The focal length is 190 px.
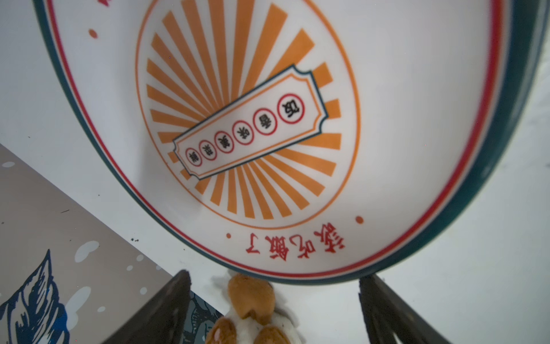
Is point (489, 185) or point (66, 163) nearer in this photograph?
point (489, 185)

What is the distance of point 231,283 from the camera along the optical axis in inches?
6.23

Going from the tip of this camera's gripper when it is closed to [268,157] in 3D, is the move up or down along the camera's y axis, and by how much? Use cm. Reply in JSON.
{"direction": "up", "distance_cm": 5.5}

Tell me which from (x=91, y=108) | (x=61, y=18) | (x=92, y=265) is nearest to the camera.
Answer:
(x=61, y=18)

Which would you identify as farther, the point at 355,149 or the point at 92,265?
the point at 92,265

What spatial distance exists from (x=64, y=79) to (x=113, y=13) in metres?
0.053

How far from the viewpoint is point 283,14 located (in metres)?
0.061

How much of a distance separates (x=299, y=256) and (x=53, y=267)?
1.035 ft

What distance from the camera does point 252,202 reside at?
0.106m

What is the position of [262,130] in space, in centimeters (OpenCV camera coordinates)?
(-0.5, -1.5, 8.5)

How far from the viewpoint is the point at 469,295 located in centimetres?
9.5

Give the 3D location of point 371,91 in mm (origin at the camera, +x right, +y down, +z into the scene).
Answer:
(31, -22, 61)

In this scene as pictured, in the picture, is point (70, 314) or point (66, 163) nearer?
point (66, 163)

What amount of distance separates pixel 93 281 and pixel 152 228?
0.488 feet

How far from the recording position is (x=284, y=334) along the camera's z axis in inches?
5.73

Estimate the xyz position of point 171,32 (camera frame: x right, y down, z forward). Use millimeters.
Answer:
(-42, -52, 80)

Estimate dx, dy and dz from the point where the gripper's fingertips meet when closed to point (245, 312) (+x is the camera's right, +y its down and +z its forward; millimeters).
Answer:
(-22, 59, 62)

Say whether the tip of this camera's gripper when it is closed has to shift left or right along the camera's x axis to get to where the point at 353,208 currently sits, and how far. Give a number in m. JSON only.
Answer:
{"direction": "right", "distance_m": 0.036}

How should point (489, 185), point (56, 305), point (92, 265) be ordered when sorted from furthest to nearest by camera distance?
1. point (92, 265)
2. point (56, 305)
3. point (489, 185)

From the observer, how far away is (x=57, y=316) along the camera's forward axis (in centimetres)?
21.3

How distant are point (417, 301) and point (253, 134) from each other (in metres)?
0.125

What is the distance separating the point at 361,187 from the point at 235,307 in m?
0.144

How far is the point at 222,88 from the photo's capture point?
0.273 ft

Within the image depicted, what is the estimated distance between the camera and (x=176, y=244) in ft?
0.596

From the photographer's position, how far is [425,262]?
95 mm

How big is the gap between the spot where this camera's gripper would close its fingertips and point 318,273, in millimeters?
26

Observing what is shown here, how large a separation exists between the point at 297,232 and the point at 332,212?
0.023 m
